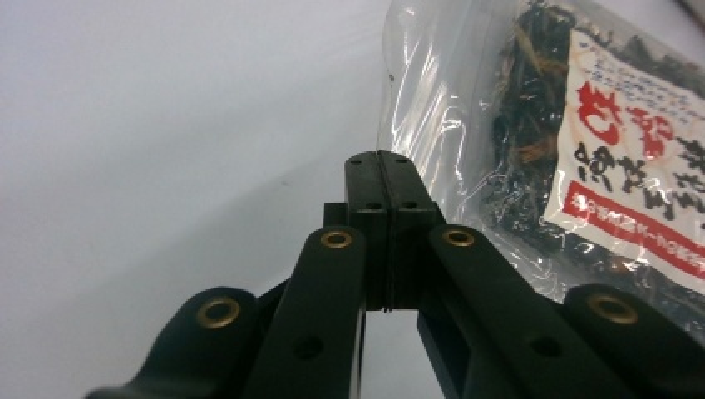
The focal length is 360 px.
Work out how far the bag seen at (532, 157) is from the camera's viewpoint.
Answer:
13.8cm
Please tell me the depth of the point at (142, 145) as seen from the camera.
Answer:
12.2cm
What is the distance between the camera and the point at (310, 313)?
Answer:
5.7cm
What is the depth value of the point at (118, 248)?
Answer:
11.0cm
